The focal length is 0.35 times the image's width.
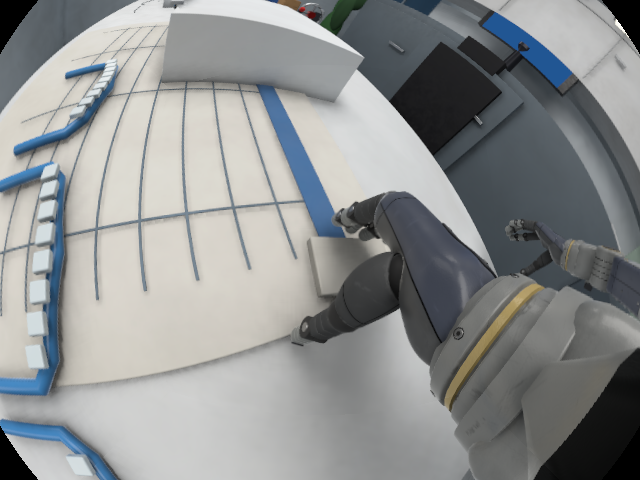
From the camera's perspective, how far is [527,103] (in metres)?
0.63

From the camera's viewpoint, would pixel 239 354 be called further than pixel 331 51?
No

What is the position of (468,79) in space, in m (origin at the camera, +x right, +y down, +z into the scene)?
(0.827, -0.894, 0.816)

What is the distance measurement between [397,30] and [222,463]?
2.08 meters

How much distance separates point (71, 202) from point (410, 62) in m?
1.75

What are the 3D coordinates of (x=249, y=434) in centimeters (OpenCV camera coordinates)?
(-5.7, 15.7, 12.6)

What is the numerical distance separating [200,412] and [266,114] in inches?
14.73

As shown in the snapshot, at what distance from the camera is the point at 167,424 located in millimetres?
100

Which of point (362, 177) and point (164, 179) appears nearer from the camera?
point (164, 179)

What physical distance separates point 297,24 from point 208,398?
1.893 ft

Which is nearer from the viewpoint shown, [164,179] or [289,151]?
[164,179]

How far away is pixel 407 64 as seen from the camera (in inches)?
43.76

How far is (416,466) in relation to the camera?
0.16 meters

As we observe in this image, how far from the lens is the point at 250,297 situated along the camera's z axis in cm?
17.8

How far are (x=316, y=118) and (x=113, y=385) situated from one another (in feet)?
1.47

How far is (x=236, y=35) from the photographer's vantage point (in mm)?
222

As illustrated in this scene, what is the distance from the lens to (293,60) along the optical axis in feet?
1.00

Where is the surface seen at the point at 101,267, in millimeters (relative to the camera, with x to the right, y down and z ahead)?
(-182, 23, 121)

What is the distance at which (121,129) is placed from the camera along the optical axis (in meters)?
0.17

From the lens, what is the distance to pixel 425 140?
3.820 feet

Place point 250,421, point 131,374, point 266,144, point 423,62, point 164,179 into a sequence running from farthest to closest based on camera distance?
point 423,62 → point 266,144 → point 164,179 → point 250,421 → point 131,374

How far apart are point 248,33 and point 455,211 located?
0.57m

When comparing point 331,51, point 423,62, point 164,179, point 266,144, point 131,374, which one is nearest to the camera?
point 131,374
